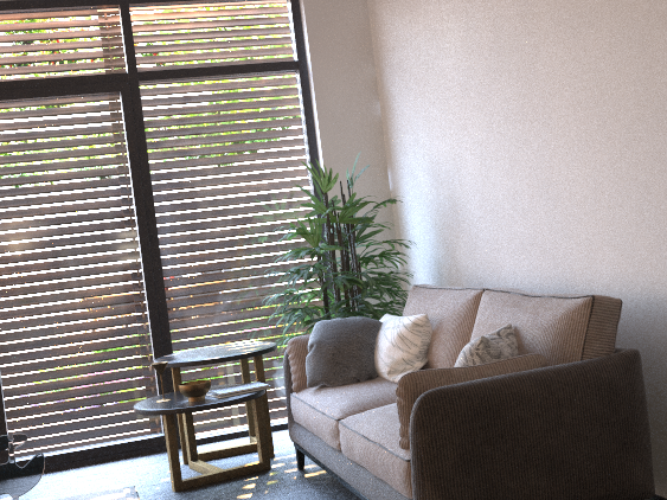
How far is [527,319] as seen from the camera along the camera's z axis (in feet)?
13.6

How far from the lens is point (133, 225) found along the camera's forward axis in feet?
22.3

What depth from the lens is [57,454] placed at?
21.7 feet

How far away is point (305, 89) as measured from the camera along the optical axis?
23.0 ft

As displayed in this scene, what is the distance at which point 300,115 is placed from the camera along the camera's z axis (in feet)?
23.2

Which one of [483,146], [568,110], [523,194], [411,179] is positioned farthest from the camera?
[411,179]

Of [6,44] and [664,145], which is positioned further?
[6,44]

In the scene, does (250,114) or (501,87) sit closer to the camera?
(501,87)

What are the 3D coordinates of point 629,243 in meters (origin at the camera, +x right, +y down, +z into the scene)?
(1.18, -0.03, 4.12)

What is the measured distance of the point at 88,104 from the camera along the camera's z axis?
22.1 feet

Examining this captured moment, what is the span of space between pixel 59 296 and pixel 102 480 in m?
1.24

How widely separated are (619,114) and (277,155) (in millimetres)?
3322

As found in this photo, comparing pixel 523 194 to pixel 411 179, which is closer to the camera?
pixel 523 194

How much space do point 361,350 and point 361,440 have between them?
1.07 m

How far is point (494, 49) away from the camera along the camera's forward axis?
514 centimetres

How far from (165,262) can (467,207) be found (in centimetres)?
215

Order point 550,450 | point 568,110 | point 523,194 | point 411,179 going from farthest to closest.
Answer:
point 411,179, point 523,194, point 568,110, point 550,450

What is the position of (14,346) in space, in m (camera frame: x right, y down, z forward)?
(-1.97, 0.60, 6.62)

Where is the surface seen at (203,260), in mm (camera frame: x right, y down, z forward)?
(-848, 65, 6913)

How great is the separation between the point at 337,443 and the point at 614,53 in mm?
2061

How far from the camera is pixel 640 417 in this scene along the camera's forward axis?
3771 mm

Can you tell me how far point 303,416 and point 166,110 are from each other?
2.55m

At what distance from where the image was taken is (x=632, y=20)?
12.8 feet
